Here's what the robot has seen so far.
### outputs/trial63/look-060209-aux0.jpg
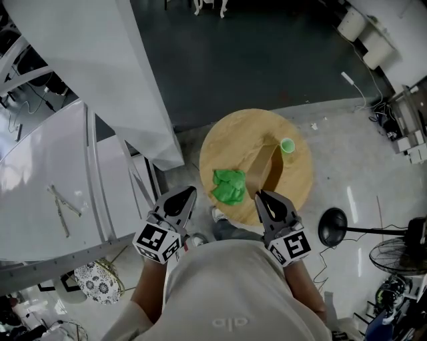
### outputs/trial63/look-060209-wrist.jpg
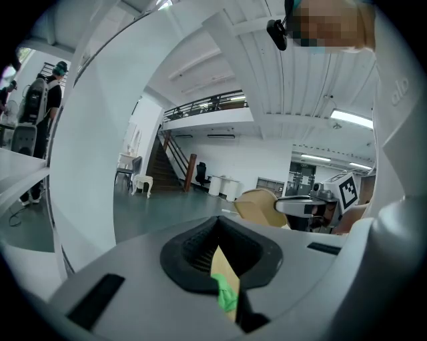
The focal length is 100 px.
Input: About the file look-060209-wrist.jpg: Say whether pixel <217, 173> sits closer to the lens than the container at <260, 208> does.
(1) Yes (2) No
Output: (2) No
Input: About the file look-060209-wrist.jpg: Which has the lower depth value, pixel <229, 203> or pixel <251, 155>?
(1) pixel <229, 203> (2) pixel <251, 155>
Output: (1) pixel <229, 203>
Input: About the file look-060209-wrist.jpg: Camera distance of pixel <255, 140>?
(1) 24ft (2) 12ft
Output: (2) 12ft
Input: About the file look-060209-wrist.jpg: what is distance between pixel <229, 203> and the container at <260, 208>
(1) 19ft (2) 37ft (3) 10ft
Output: (3) 10ft
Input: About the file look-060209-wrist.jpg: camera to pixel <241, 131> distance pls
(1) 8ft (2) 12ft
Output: (2) 12ft
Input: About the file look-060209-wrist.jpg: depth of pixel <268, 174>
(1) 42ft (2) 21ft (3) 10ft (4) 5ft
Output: (3) 10ft
